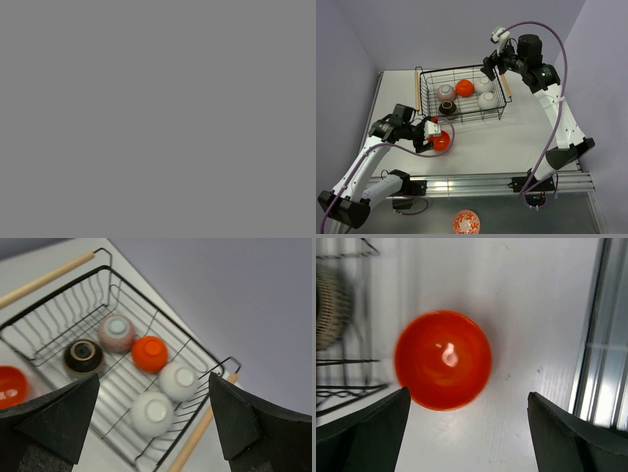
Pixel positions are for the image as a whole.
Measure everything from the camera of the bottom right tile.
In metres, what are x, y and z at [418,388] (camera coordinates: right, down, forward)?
(-0.063, 0.039, 0.284)

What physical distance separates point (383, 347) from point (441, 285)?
115 millimetres

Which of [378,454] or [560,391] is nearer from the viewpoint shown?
[378,454]

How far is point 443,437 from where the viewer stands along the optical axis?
0.331 m

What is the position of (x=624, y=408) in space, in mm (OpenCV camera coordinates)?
(192, 67, 299)

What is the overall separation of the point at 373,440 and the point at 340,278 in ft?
1.015

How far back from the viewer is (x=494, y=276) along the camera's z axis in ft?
1.041

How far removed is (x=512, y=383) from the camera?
1.042 ft

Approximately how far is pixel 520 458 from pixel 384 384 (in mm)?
211

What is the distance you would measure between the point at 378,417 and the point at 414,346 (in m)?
0.194

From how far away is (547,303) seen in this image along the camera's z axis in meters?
0.310

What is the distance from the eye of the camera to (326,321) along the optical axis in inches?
11.20

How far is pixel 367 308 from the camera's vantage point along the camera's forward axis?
0.338 m

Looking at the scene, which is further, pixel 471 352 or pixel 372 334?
pixel 372 334

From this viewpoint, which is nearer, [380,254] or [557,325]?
[557,325]

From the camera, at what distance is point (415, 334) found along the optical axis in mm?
286

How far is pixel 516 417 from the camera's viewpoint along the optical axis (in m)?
0.318
